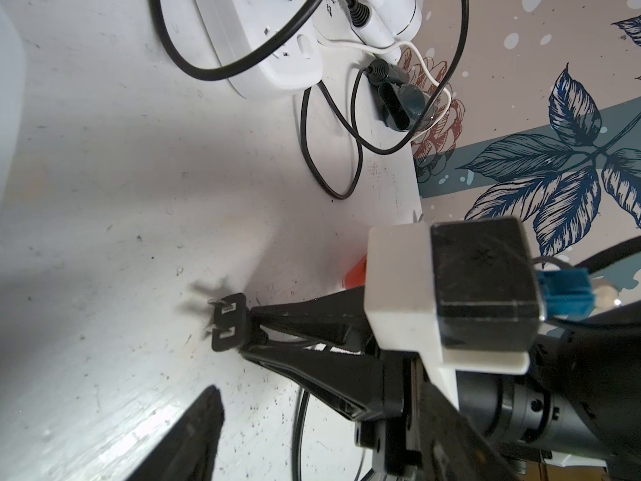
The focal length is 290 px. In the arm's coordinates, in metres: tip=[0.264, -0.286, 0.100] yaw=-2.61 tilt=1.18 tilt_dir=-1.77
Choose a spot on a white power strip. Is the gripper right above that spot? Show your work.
White power strip: pixel (243, 15)
Where the gripper would land: (163, 375)
Gap right in the picture ≈ -0.001 m
Gap up in the picture ≈ 0.185 m
Picture right, in the arm's axes = (cos(yaw), sin(yaw)) = (cos(-2.61), sin(-2.61)) = (-0.862, -0.507)
Picture up, in the arm's axes = (-sin(yaw), cos(yaw)) = (0.507, -0.862)
Move = gap right · picture right + gap up · picture up = -0.001 · (-0.862, -0.507) + 0.185 · (0.507, -0.862) = (0.095, -0.159) m
Goal = tip + move = (0.264, -0.286) + (0.095, -0.159) = (0.359, -0.445) m
Length of the move = √(0.095² + (-0.159)²) = 0.185 m
Lined up (within 0.02 m)? 0.185 ≥ 0.02, so no
